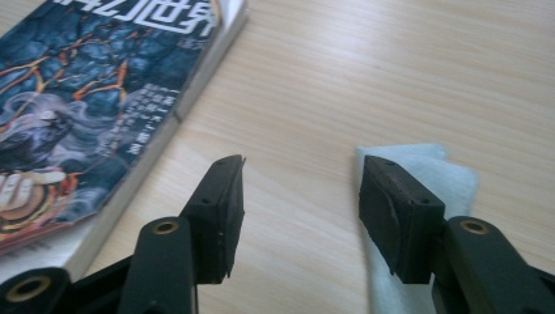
**Which of the pale cloth @ (x=449, y=185) and the spot at (x=496, y=117) is the camera farther from? Reply in plain English.**
The more distant is the spot at (x=496, y=117).

**Which of the spot at (x=183, y=215) and the spot at (x=71, y=200) is the camera farther from? Reply in plain English.**
The more distant is the spot at (x=71, y=200).

**Which of the spot at (x=509, y=28) and the spot at (x=321, y=280) is the camera farther from? Reply in plain English.**
The more distant is the spot at (x=509, y=28).

**Which of the spot at (x=118, y=123) and the spot at (x=279, y=39) is the camera farther from? Reply in plain English.**
The more distant is the spot at (x=279, y=39).

